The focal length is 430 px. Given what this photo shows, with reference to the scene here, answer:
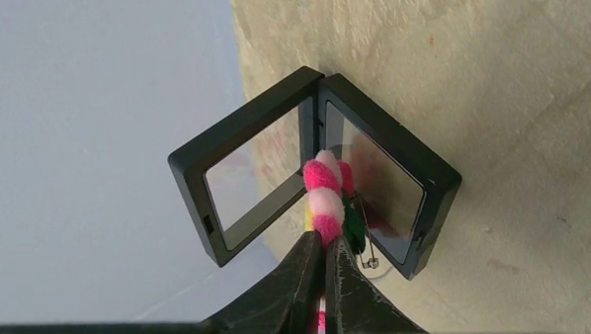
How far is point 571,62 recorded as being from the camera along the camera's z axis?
8.7cm

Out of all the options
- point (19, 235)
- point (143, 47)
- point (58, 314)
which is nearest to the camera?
point (143, 47)

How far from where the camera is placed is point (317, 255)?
11.6 centimetres

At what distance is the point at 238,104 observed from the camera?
30.5 centimetres

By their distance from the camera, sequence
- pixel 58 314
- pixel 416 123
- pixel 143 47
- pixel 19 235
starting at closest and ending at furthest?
1. pixel 416 123
2. pixel 143 47
3. pixel 19 235
4. pixel 58 314

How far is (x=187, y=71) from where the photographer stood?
10.65 inches

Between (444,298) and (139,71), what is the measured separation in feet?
0.67

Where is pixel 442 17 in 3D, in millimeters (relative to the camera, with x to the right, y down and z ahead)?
(40, -41, 112)

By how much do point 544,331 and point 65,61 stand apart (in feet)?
0.80

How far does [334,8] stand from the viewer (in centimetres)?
15.4

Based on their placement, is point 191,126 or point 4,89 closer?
point 4,89

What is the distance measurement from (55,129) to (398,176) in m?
0.20

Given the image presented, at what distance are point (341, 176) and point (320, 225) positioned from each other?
0.106ft

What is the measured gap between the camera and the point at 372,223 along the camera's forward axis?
0.638 feet

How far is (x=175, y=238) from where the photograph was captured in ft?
1.28

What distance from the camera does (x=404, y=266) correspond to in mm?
183

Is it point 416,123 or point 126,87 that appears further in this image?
point 126,87

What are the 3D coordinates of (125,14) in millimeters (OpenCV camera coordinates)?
(-85, -77, 226)

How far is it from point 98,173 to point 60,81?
0.244ft

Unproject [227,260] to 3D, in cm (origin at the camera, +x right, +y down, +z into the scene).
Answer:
(-2.9, 4.2, 19.5)

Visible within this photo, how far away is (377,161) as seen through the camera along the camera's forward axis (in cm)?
16.8

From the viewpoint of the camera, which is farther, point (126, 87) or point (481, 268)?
point (126, 87)

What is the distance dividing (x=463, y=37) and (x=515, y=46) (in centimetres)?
1.6
